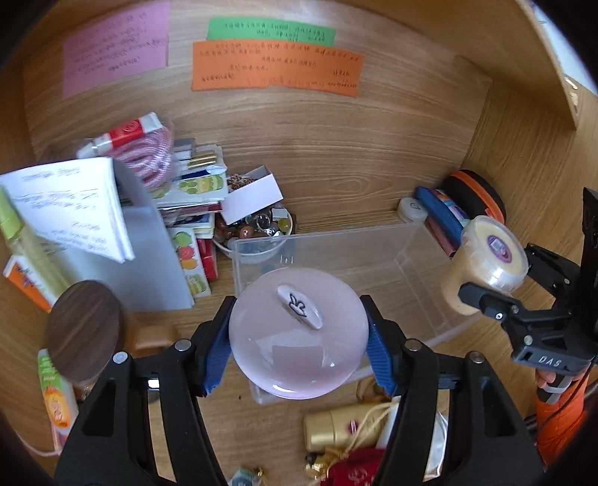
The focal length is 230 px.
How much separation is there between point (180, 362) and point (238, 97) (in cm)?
26.4

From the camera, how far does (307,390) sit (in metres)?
0.076

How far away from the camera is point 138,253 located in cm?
17.7

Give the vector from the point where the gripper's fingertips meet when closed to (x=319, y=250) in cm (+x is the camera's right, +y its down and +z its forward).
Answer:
(2.4, -2.5, 14.4)

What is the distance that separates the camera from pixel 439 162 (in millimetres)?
387

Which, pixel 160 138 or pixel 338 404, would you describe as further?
pixel 338 404

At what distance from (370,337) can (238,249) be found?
6.83 inches

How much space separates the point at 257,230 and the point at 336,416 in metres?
0.218

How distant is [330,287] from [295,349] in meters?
0.032

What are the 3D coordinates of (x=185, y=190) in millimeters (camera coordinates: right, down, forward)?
(-102, -46, 186)

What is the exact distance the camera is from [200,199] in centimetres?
18.4

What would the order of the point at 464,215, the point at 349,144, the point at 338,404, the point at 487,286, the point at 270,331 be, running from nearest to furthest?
the point at 270,331 → the point at 487,286 → the point at 338,404 → the point at 349,144 → the point at 464,215

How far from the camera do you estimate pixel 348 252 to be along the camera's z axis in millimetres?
291

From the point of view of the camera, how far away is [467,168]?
39.1 cm

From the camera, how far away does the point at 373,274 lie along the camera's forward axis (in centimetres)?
31.7

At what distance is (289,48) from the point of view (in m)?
0.190

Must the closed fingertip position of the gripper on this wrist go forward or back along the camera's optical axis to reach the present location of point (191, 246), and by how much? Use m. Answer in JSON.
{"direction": "forward", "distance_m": 0.077}

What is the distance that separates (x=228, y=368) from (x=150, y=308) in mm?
123

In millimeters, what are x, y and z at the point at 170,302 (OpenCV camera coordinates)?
(-152, 70, 234)

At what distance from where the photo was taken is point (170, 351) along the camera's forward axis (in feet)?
0.217

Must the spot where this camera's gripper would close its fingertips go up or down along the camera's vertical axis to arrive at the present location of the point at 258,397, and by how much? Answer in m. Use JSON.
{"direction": "down", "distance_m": 0.074}

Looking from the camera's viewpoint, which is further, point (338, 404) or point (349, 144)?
point (349, 144)

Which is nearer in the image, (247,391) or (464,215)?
(247,391)

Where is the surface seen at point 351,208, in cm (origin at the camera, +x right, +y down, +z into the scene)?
(9.4, -6.1, 40.5)

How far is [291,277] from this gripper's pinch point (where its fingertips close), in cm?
3.7

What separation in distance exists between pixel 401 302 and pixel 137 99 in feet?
1.386

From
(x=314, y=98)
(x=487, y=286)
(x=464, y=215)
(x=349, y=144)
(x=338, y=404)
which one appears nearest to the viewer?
(x=487, y=286)
